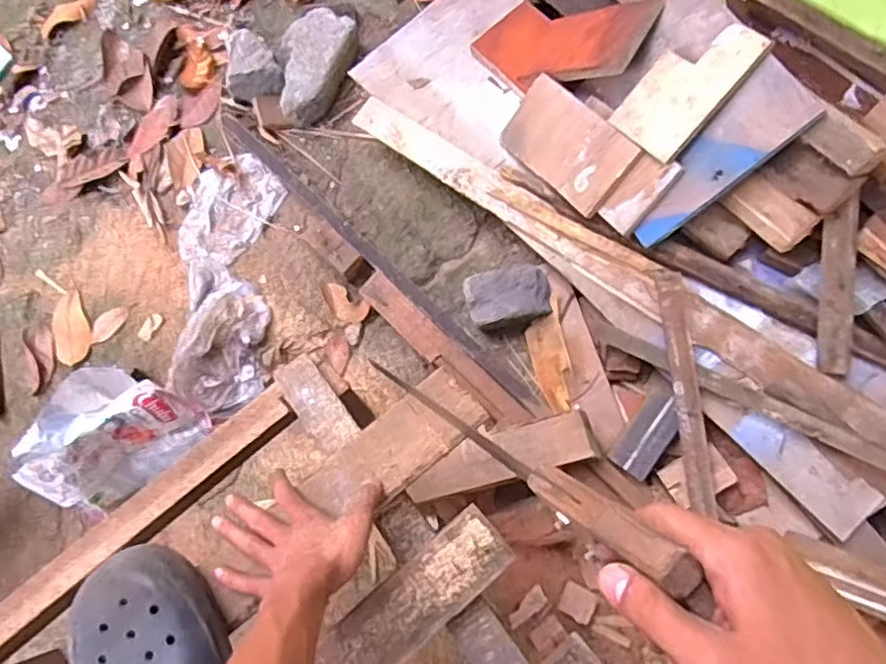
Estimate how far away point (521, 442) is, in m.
0.809
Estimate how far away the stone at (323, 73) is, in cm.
102.9
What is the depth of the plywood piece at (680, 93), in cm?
78.9
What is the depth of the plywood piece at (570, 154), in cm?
87.0
